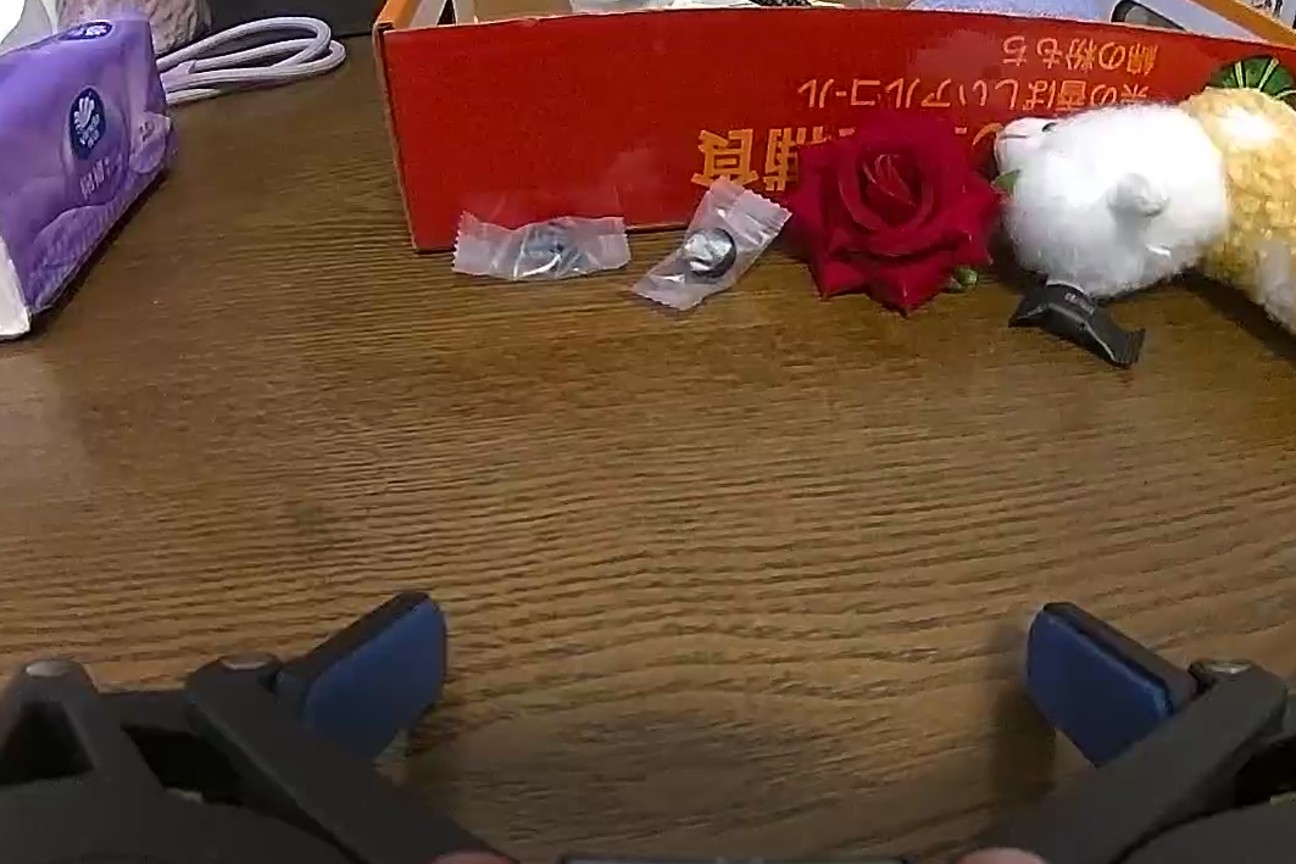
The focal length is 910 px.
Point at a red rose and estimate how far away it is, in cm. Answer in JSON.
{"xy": [897, 223], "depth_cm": 23.9}
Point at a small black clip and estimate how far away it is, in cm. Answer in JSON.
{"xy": [1080, 311], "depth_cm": 23.5}
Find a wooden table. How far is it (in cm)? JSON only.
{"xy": [745, 449], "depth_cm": 20.0}
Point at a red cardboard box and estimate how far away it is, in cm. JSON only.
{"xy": [582, 102], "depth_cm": 24.2}
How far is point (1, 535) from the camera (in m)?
0.164
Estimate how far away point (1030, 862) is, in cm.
6.1
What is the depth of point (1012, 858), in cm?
6.2
